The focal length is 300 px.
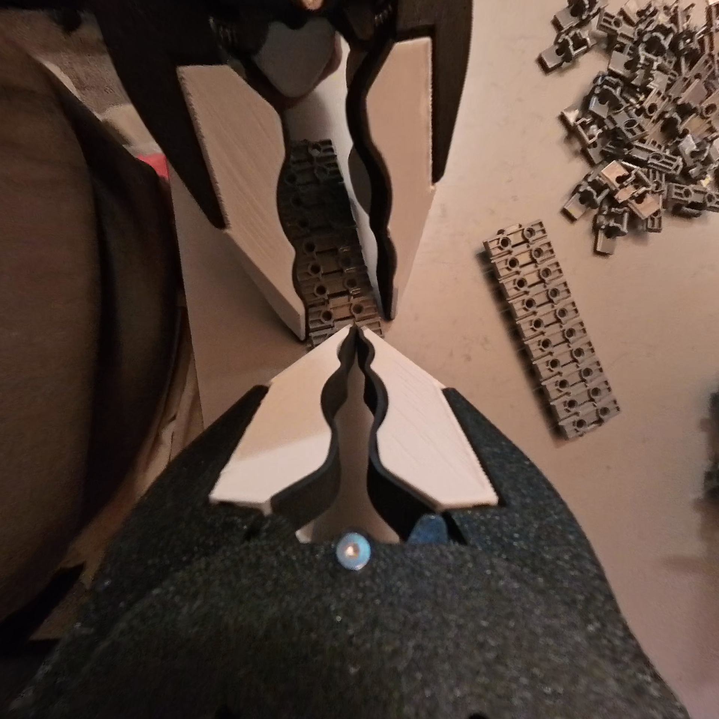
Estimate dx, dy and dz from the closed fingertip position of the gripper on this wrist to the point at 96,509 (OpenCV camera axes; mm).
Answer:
(-176, 114, 49)

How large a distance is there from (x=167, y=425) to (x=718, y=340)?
38.4cm

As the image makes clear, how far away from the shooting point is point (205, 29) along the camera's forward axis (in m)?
0.07

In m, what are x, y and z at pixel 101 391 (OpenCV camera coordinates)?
(-0.138, 0.017, 0.161)

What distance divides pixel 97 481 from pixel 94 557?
0.10 m

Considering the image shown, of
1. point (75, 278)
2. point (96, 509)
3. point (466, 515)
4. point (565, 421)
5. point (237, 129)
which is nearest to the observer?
point (466, 515)

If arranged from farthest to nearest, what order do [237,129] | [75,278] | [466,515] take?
[75,278] > [237,129] > [466,515]

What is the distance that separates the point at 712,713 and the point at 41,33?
1.67m

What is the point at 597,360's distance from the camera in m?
0.17

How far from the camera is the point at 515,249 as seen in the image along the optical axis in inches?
6.63

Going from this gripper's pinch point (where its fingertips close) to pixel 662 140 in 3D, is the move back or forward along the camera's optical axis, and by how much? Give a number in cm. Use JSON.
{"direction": "forward", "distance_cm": 3.2}

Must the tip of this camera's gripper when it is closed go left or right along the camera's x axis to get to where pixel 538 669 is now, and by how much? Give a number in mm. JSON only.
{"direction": "right", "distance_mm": 24}

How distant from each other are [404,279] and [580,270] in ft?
0.39

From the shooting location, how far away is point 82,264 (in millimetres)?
140

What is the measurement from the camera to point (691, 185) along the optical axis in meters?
0.18

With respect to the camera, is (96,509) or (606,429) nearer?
(606,429)

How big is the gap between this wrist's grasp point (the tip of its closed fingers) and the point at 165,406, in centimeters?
17.6

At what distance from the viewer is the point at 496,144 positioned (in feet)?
0.58

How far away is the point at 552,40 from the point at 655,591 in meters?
0.34

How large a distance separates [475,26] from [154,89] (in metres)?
0.20

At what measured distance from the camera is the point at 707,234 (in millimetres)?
191

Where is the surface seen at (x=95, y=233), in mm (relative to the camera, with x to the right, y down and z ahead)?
(-130, -62, 149)

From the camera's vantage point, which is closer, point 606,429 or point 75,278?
point 75,278

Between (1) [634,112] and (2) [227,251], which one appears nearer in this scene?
(2) [227,251]

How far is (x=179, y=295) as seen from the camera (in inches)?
7.97

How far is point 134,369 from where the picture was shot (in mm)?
177

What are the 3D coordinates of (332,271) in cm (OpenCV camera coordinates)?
(-1.4, -4.6, 15.7)
